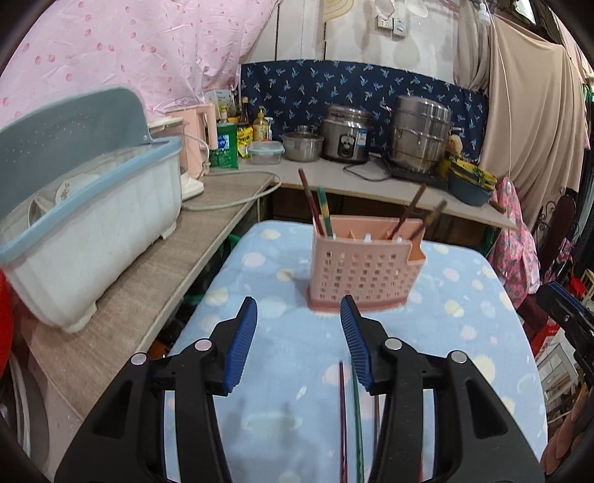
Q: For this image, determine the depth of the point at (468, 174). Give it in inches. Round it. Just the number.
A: 27
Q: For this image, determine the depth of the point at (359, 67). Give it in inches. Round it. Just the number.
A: 36
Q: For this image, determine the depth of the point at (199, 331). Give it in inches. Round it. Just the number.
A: 12
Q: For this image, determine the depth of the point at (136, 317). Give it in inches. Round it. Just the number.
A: 10
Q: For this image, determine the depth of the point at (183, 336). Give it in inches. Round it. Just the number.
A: 12
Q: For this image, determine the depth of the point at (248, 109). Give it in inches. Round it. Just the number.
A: 43
